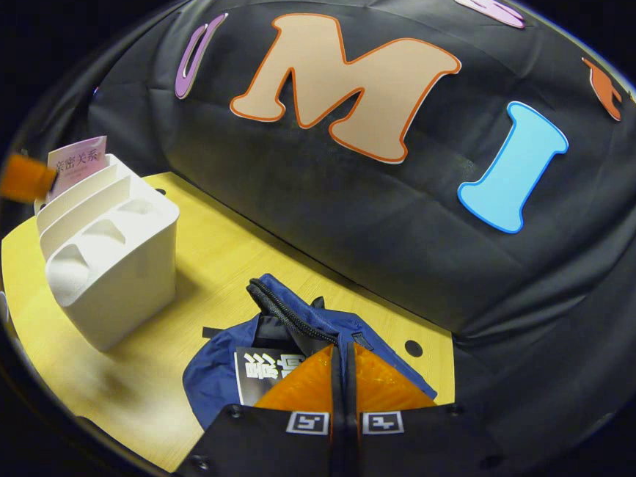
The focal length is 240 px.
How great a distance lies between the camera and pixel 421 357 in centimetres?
42.8

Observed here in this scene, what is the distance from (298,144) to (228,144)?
19.3 centimetres

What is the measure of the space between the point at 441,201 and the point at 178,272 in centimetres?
51.7

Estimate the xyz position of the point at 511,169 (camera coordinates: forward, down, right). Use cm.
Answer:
(27.6, -13.8, 31.6)

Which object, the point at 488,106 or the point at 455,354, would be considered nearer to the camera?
the point at 488,106

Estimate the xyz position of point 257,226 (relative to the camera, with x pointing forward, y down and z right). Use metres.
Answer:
(0.645, -0.039, -0.172)

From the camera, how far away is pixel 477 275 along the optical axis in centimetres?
37.8

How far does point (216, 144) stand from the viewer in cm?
49.7

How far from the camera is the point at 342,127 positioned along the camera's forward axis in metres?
0.361

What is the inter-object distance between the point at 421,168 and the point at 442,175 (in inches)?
1.50

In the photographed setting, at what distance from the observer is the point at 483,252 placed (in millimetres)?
351

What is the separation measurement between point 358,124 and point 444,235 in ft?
0.880

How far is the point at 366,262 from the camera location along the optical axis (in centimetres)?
49.2

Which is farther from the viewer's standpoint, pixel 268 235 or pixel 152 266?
pixel 268 235

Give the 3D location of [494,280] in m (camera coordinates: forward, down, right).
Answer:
(0.366, 0.093, 0.350)

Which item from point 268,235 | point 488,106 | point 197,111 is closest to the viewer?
point 488,106

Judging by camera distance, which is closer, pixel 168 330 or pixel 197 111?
pixel 168 330

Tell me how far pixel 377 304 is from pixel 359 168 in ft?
1.200

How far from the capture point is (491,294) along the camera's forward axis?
1.253 feet

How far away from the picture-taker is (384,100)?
12.12 inches

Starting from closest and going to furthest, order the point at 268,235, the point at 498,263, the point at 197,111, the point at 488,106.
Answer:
the point at 488,106
the point at 498,263
the point at 197,111
the point at 268,235

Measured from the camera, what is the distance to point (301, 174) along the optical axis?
17.65 inches

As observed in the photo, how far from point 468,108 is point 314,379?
0.432 m
